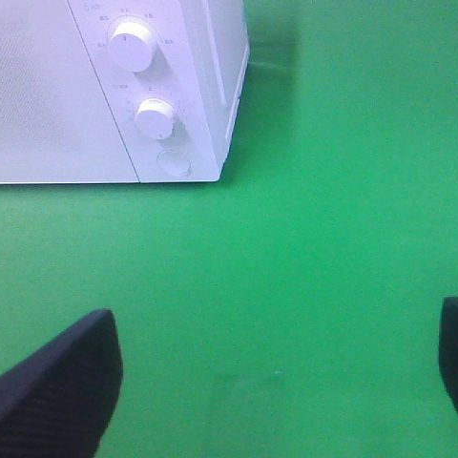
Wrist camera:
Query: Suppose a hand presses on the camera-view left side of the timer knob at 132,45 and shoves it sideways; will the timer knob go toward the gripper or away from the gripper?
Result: toward the gripper
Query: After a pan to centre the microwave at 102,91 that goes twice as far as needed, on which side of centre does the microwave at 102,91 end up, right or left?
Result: right
